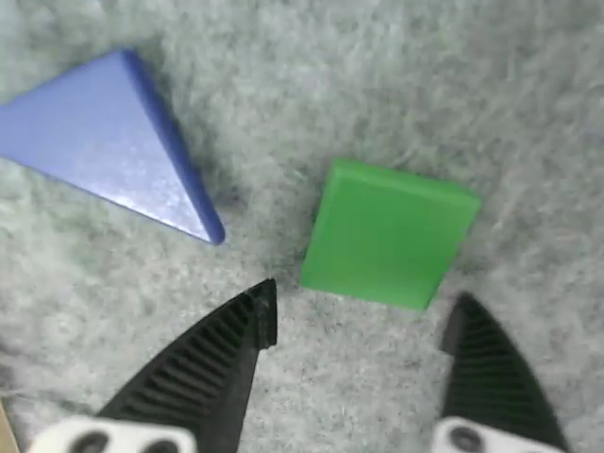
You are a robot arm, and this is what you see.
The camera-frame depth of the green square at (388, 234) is 10.2 cm.
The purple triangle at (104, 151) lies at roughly 9.5 cm from the camera.
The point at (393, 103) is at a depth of 9.9 cm.
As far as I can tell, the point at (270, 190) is 10.8 cm from the camera.
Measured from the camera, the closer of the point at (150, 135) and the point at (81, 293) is the point at (150, 135).
